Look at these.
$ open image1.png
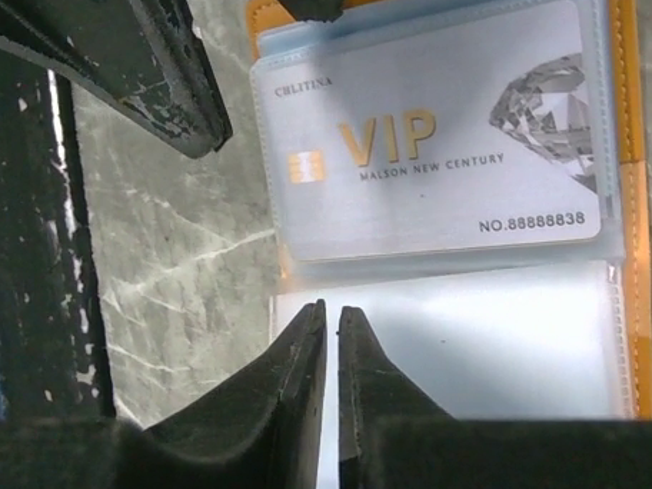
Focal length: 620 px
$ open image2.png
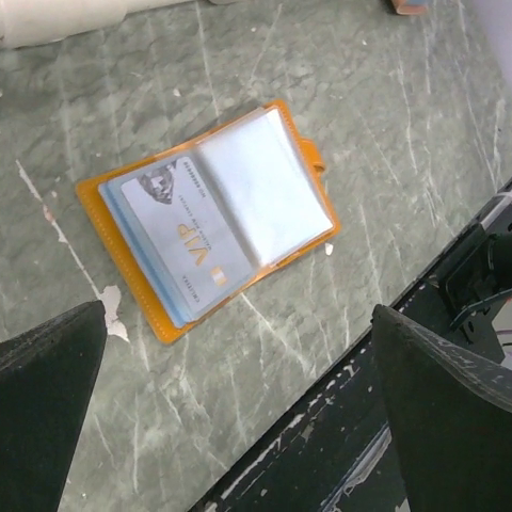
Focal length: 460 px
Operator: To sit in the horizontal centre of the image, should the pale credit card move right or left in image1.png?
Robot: left
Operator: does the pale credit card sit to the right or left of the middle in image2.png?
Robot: left
